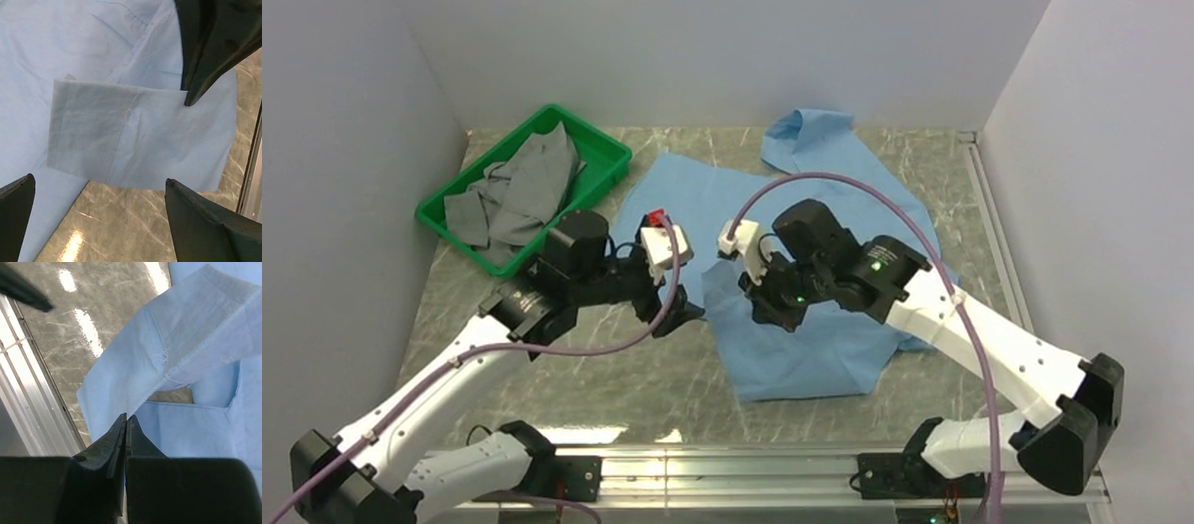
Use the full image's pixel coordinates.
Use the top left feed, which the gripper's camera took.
[request] Compute the distance between the fingertips and the hanging sleeve at (122, 146). Tell me briefly.
[reply] The hanging sleeve at (122, 146) is 7.2 centimetres away.
